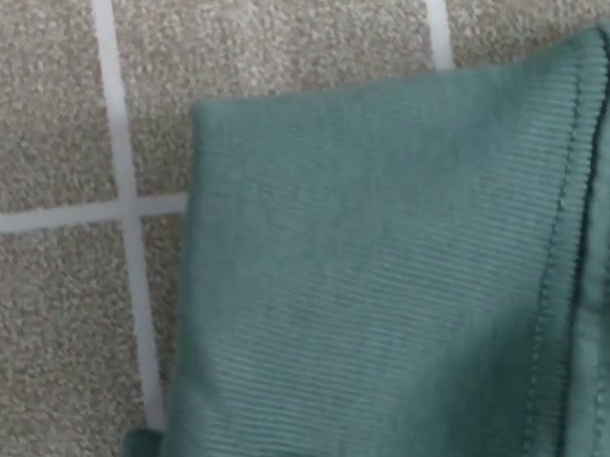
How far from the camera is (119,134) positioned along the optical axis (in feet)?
0.461

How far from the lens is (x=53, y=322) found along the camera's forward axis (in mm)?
137

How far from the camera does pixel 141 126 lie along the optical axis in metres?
0.141

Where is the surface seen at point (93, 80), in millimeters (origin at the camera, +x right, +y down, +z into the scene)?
(-31, -22, 141)

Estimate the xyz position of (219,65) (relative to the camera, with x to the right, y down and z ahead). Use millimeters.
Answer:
(-12, -24, 142)

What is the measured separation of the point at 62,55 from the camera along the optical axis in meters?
0.141

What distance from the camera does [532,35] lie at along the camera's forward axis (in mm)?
144

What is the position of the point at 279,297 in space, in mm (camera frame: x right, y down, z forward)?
(-3, 9, 122)

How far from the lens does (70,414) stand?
13.6 centimetres

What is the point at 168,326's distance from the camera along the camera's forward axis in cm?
13.8

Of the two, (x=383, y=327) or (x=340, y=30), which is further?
(x=340, y=30)

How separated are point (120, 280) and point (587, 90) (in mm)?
68

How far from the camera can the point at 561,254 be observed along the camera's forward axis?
0.411 ft

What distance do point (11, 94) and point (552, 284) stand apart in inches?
3.16

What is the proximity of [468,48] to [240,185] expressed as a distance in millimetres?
42

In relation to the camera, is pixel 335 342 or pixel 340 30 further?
pixel 340 30

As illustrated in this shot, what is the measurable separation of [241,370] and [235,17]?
54 mm

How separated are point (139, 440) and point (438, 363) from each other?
0.044 m

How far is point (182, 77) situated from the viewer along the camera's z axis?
0.142m
